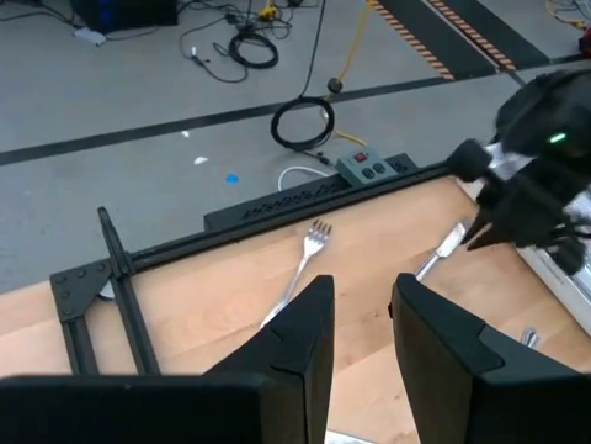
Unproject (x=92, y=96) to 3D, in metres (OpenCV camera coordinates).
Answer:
(-0.957, -0.593, 1.953)

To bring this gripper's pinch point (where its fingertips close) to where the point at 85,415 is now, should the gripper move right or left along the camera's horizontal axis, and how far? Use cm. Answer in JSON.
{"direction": "left", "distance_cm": 3.6}

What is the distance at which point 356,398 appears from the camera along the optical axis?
0.448m

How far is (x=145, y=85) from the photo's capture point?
2.051m

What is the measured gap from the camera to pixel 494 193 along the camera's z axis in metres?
0.424

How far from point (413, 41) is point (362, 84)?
71.7 cm

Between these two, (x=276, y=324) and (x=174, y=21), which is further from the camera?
(x=174, y=21)

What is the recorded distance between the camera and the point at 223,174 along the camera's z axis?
178.2 centimetres

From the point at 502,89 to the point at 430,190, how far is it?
2371mm

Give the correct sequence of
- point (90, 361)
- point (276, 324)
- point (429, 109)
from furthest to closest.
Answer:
1. point (429, 109)
2. point (90, 361)
3. point (276, 324)

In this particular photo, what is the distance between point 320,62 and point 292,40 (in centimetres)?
26.9

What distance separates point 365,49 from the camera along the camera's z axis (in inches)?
101.25

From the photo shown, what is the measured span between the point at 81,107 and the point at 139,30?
72.2 cm

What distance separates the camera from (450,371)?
0.066m

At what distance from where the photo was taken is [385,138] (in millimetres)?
2083

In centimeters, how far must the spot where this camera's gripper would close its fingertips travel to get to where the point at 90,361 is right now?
40.2

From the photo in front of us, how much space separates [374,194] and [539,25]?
364.5cm

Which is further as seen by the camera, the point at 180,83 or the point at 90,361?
the point at 180,83

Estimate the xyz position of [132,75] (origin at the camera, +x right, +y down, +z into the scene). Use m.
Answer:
(-0.825, -0.742, 2.082)

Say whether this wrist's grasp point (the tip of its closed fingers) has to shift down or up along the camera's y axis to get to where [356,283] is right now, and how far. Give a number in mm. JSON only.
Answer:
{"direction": "down", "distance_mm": 62}

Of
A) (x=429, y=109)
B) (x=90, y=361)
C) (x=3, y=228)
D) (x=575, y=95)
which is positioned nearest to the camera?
(x=575, y=95)

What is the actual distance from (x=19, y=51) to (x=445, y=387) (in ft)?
8.488

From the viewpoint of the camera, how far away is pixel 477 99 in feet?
7.976

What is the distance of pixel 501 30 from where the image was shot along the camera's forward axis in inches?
120.80

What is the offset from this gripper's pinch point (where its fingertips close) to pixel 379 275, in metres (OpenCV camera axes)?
(0.101, 0.054, 0.440)

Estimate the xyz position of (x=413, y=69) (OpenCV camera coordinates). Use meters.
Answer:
(0.756, -0.974, 2.510)

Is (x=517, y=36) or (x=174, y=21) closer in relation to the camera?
(x=174, y=21)
